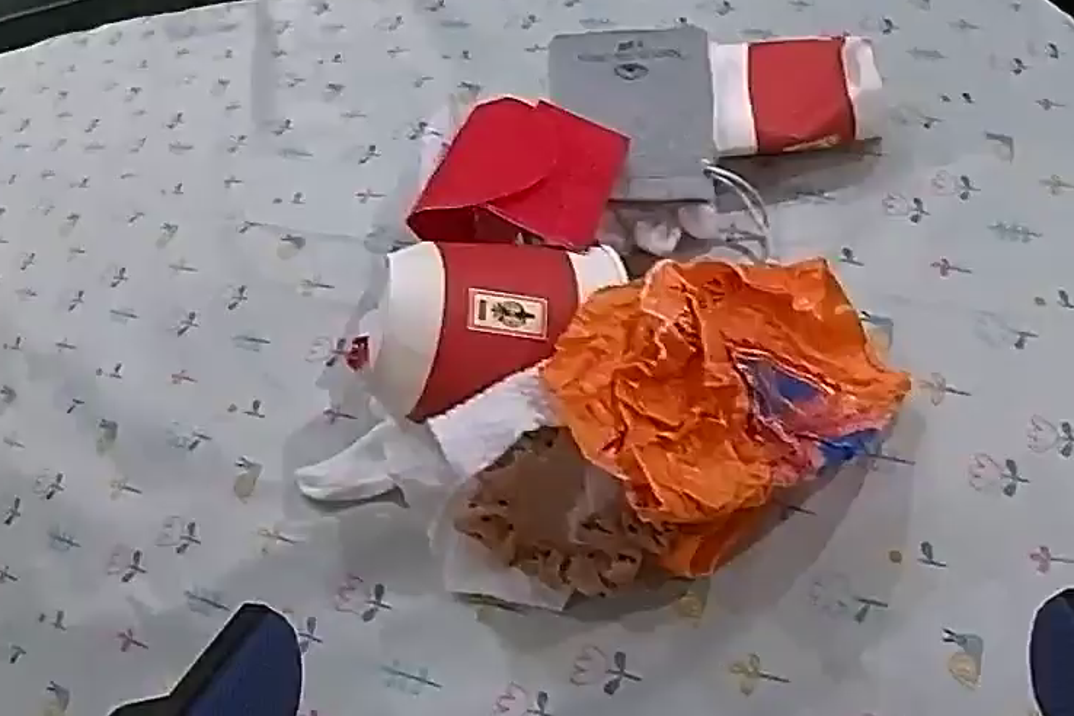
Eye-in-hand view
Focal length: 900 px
Suppose the lens faces south horizontally: is the orange plastic bag at (715, 383) more to the east or west of the image centre?
[1] west [2] east
[1]
To push the orange plastic bag at (715, 383) off the nearer of the photo's left and right edges, which side of it do I poke, right or left?
[1] left [2] right
[1]
